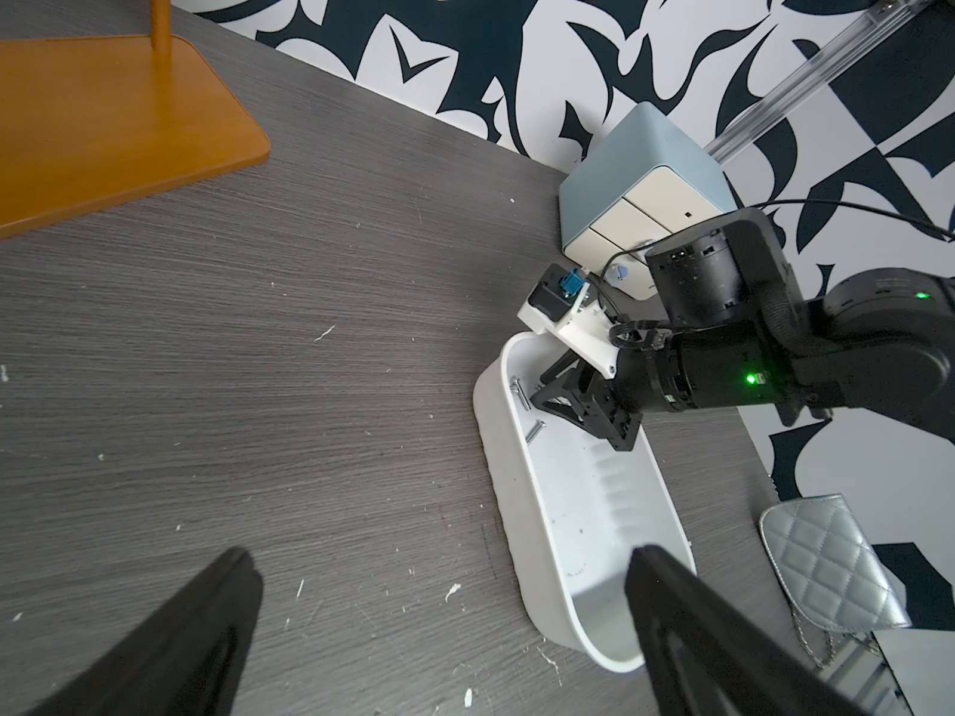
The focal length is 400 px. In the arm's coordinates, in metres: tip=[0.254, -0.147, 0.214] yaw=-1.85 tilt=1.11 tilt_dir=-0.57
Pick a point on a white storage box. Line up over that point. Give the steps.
White storage box: at (582, 498)
Spot straight below the gripper: (270, 599)
Gap right in the image ≈ 0.282 m
Gap up in the image ≈ 0.085 m
Image right, in the arm's axes = (cos(yaw), sin(yaw)) = (cos(-1.85), sin(-1.85)) = (-0.276, -0.961)
Image up, in the arm's axes = (-sin(yaw), cos(yaw)) = (0.961, -0.276)
Move = gap right × image right + gap up × image up = 0.282 × (-0.276, -0.961) + 0.085 × (0.961, -0.276) = (0.004, -0.294) m
Goal = tip + move = (0.254, -0.147) + (0.004, -0.294) = (0.258, -0.441) m
Length of the move = √(0.004² + (-0.294)²) = 0.294 m
Lined up already (within 0.02 m)? 0.294 ≥ 0.02, so no
